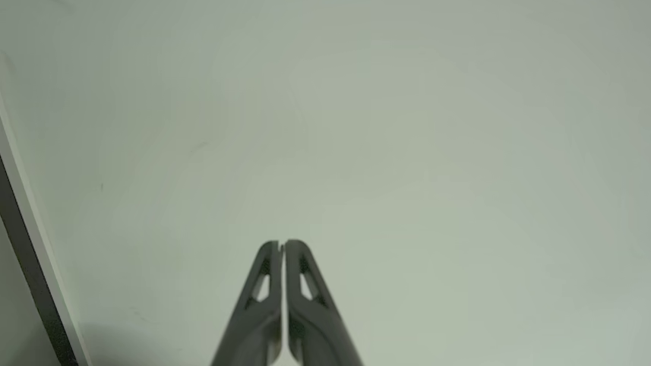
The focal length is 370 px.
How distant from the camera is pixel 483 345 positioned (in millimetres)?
821

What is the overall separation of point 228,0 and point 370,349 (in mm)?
715

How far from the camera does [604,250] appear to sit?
0.746m

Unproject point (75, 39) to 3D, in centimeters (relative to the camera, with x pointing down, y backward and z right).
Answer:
(-20.9, -50.2, -35.6)

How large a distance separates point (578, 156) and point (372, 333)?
19.38 inches

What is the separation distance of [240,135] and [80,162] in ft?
0.899

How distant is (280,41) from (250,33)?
0.044m

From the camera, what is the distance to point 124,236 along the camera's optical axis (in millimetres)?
631

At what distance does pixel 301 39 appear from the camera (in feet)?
1.781

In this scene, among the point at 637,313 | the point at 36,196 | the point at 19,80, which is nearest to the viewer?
the point at 19,80

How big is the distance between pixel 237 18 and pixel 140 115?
0.674 feet

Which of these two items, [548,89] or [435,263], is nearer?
[548,89]

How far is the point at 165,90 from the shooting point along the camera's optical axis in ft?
1.789

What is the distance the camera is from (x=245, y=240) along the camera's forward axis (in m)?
0.660

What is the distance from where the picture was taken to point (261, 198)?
2.074ft

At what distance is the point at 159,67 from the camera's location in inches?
20.94

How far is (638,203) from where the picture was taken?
71.0 centimetres

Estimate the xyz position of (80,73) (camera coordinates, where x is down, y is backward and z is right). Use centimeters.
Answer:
(-16.6, -52.0, -36.1)

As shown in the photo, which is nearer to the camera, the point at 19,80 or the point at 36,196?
the point at 19,80

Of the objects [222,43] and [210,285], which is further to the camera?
[210,285]

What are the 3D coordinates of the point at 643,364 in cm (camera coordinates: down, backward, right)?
(42.2, -89.1, 73.9)

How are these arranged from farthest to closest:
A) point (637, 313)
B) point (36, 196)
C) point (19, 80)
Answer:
point (637, 313) > point (36, 196) > point (19, 80)

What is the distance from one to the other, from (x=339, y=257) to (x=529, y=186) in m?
0.344
